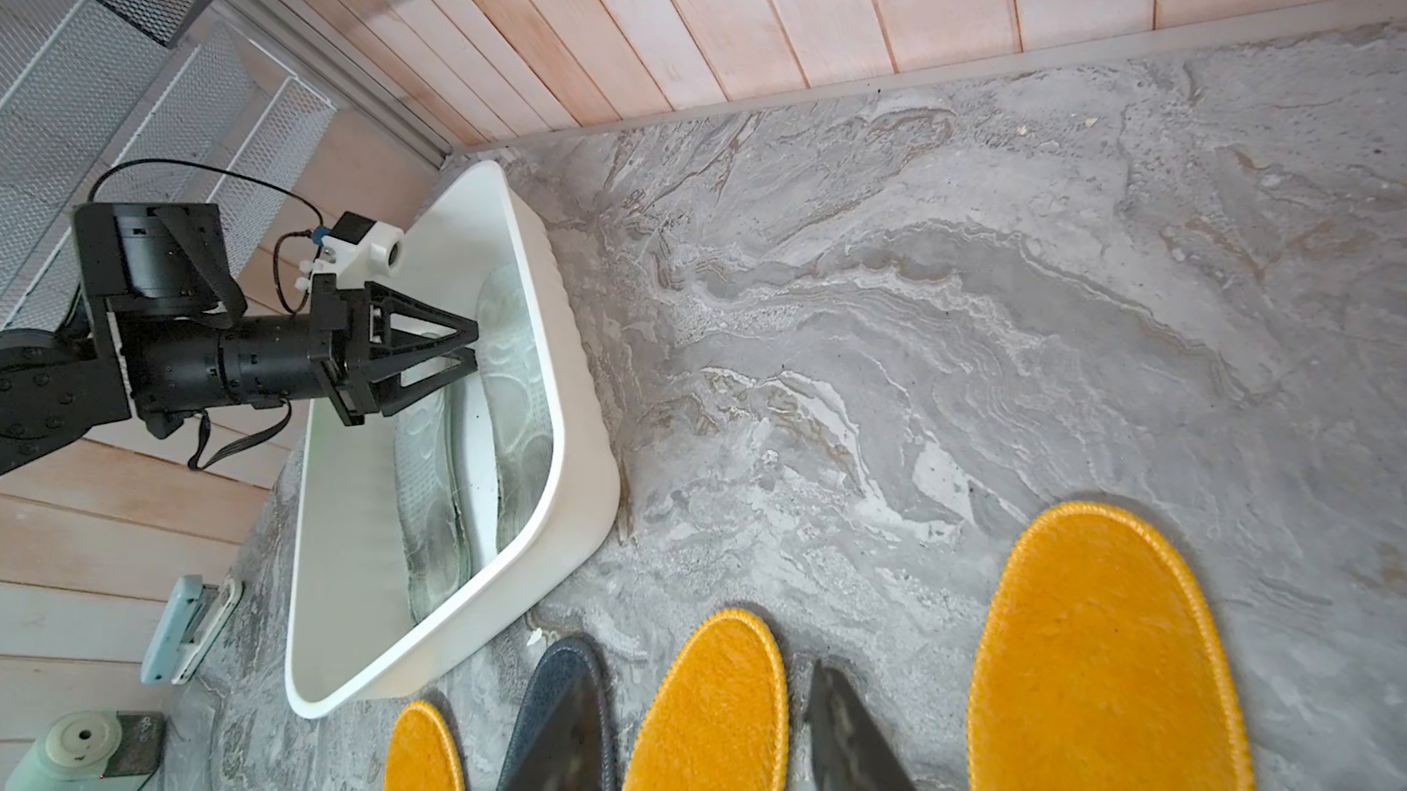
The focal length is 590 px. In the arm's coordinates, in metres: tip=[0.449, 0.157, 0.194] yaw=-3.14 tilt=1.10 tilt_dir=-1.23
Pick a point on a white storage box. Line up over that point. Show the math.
White storage box: pixel (582, 434)
Spot straight below the gripper: (963, 729)
Gap right in the picture: about -0.168 m
Gap up in the picture: about 0.133 m
Picture right, in the arm's axes = (cos(yaw), sin(yaw)) = (cos(-3.14), sin(-3.14)) = (-1.000, -0.002)
Picture up, in the arm's axes = (-sin(yaw), cos(yaw)) = (0.002, -1.000)
Move = gap right * picture right + gap up * picture up = -0.168 * (-1.000, -0.002) + 0.133 * (0.002, -1.000) = (0.168, -0.133) m
Target = tip + move = (0.449, 0.157) + (0.168, -0.133) = (0.617, 0.024) m
Length of the move = sqrt(0.168^2 + (-0.133)^2) = 0.214 m
Lined up already (within 0.02 m)? 0.214 >= 0.02, so no
